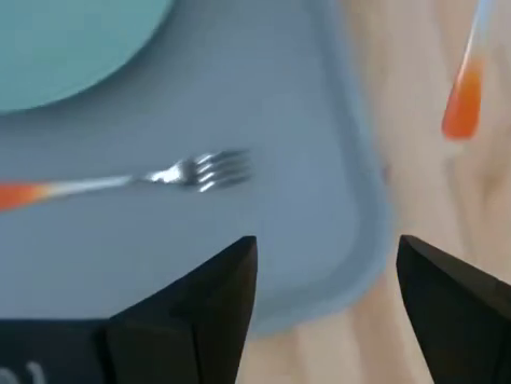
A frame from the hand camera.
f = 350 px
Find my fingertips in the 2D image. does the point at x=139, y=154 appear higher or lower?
higher

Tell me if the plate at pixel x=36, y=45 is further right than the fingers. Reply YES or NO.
NO

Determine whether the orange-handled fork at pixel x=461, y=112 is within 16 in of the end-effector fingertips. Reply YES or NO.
YES

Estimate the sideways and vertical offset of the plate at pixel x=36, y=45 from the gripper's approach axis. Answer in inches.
left 7.9 and up 2.7

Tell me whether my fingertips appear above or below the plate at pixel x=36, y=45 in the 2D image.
below

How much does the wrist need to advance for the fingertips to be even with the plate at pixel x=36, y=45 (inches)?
7.0

